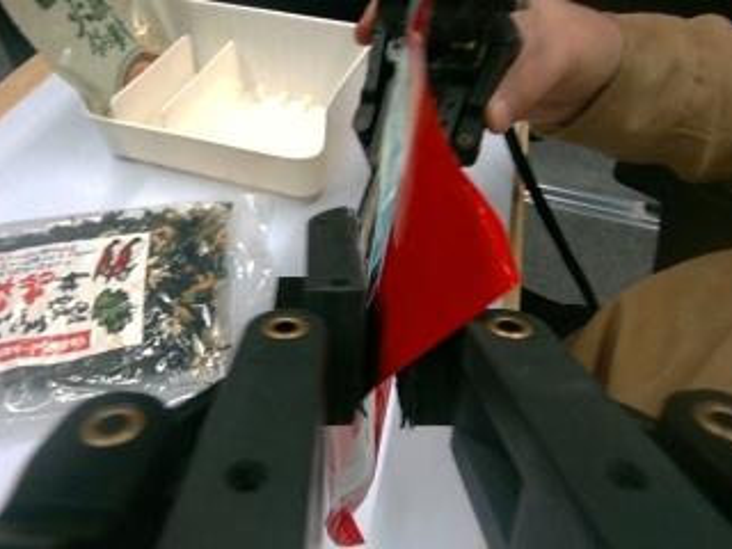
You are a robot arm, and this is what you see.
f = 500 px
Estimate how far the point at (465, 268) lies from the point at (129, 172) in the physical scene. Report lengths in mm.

Around 433 mm, point to point.

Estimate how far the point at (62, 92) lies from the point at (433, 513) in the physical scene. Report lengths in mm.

Around 542 mm, point to point.

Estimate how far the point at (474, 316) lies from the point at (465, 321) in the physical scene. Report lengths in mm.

Around 6 mm, point to point.

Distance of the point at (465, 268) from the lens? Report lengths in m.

Around 0.078 m.

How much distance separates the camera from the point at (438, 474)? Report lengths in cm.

Looks like 29.2 cm.

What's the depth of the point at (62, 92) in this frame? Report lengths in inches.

Its depth is about 20.0 in.

